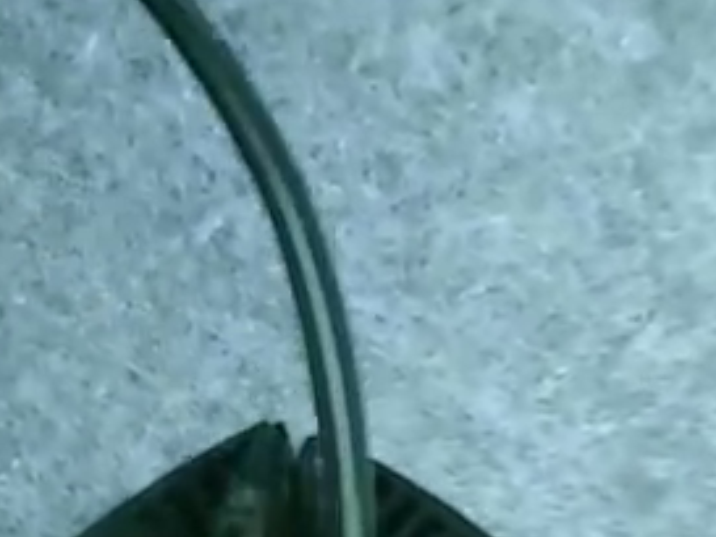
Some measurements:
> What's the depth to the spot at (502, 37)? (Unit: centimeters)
roughly 16.1 cm
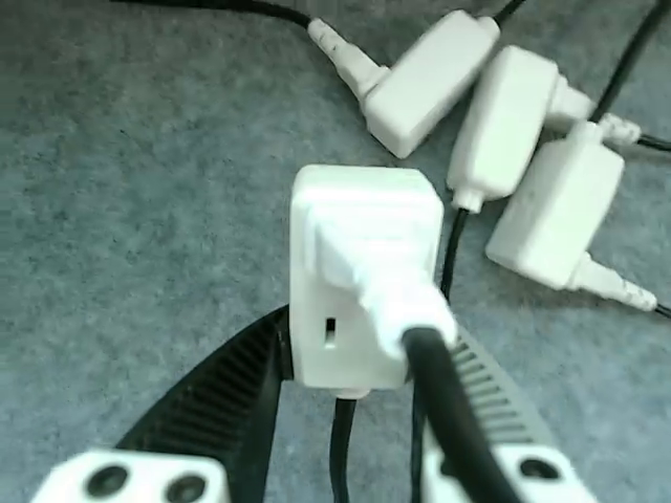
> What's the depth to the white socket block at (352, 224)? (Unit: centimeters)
roughly 9.9 cm
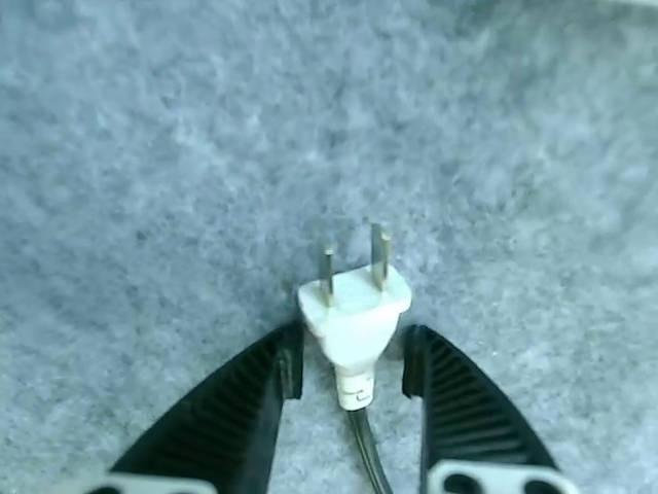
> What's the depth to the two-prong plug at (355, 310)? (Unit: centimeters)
roughly 10.2 cm
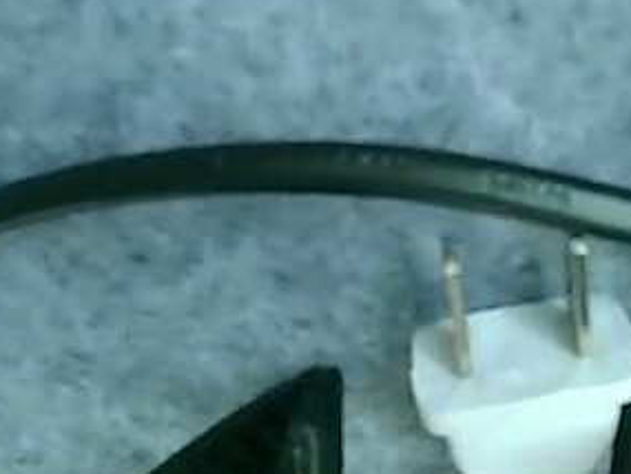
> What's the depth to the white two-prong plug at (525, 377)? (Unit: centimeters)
roughly 10.4 cm
